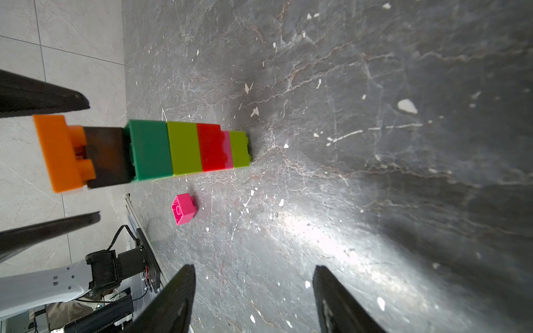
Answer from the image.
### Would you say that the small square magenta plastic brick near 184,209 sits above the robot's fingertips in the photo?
yes

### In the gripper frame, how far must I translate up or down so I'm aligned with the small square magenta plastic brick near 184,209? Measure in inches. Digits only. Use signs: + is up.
-3

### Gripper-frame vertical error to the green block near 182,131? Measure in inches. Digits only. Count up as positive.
2

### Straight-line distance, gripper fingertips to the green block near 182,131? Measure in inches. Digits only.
4

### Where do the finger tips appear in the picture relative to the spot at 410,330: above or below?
above

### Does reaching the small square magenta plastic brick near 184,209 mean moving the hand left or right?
left

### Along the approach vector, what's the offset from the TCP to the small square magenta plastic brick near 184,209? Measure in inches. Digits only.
6

